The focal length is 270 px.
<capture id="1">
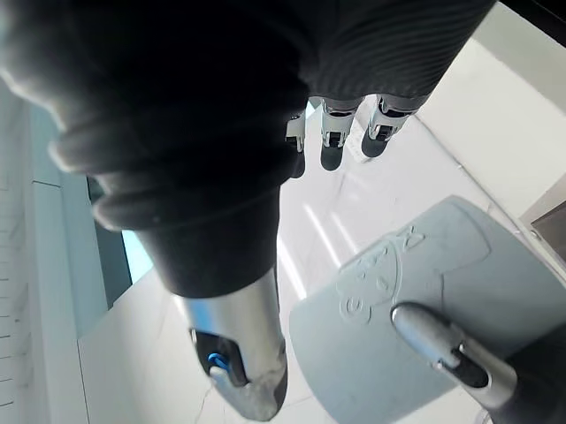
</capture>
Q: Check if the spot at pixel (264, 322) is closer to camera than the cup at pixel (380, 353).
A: yep
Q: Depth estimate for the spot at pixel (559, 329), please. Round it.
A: 10 centimeters or so.
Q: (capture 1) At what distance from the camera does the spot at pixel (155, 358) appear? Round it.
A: I'd say 93 centimeters.
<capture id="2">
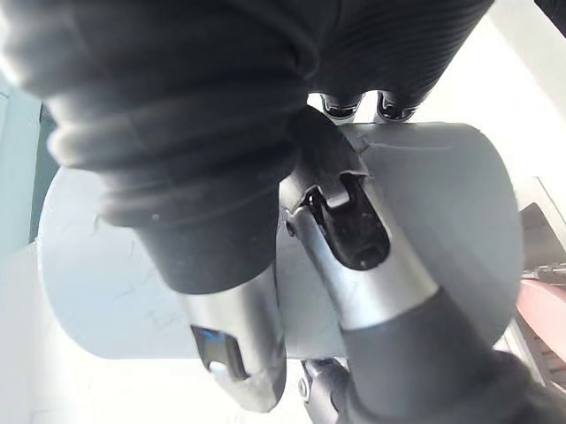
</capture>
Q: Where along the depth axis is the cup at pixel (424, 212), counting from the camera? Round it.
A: Maybe 9 centimeters.
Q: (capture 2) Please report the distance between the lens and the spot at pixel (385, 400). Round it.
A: It's about 7 centimeters away.
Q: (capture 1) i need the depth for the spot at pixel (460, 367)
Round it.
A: The spot at pixel (460, 367) sits about 10 centimeters away.
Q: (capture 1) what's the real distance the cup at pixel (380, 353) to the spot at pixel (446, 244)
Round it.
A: It comes to 6 centimeters.
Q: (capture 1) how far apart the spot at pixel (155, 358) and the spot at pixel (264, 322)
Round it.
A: My estimate is 106 centimeters.
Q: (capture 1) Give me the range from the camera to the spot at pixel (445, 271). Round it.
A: It's 12 centimeters away.
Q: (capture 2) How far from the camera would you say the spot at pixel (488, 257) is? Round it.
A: 8 centimeters or so.
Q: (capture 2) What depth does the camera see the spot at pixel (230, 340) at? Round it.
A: Maybe 7 centimeters.
